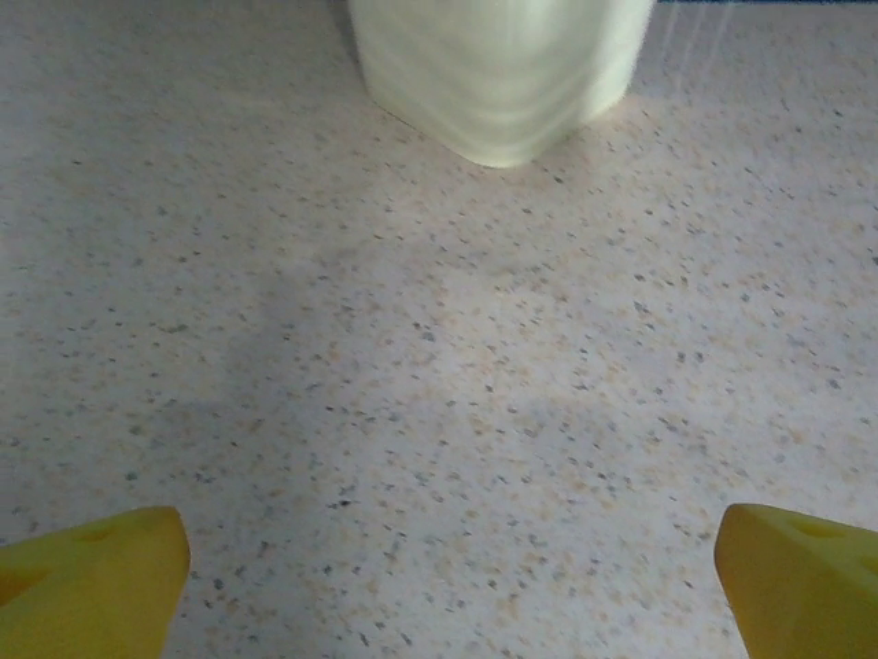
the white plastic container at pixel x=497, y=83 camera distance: 228 millimeters
